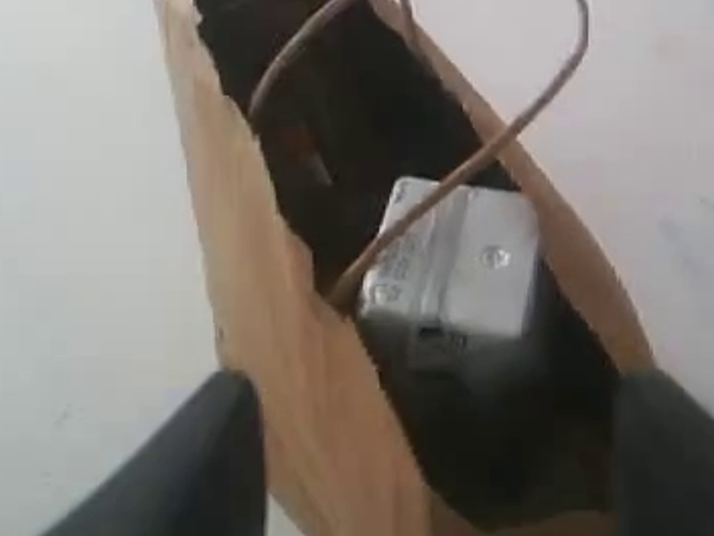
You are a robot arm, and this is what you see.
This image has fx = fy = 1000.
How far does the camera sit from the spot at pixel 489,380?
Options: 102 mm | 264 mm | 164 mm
264 mm

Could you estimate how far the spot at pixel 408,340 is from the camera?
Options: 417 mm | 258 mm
258 mm

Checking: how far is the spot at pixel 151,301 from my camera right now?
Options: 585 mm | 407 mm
585 mm

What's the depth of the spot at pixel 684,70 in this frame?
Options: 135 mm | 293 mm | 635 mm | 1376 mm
635 mm

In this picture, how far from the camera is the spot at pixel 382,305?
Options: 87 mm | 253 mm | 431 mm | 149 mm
253 mm

